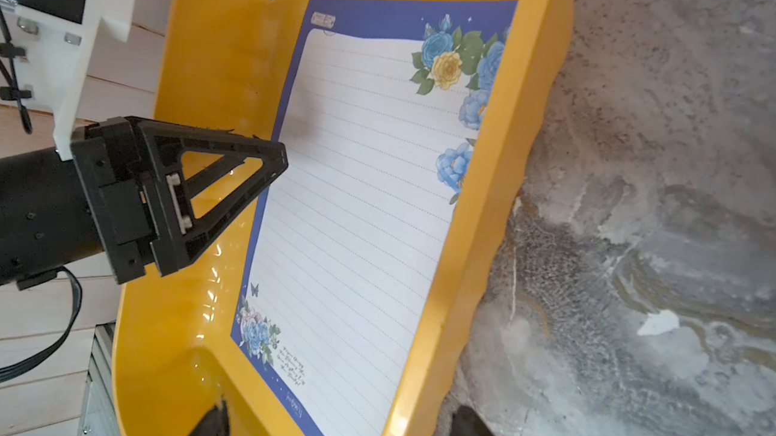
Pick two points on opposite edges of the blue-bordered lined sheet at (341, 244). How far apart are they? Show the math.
Real size ≈ 24.3 cm
Endpoints: (291, 414), (414, 1)
Apparent size = sqrt((414 - 291)^2 + (414 - 1)^2) = 431 px
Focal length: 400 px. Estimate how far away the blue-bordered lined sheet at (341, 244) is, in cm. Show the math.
Distance from the camera = focal length * real size / apparent size = 400 * 24.3 / 431 = 22.6 cm
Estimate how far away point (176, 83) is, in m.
0.27
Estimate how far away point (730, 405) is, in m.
0.13
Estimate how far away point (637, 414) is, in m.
0.14
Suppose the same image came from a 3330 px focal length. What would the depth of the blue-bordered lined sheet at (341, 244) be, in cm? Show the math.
Distance from the camera = focal length * real size / apparent size = 3330 * 24.3 / 431 = 187.7 cm
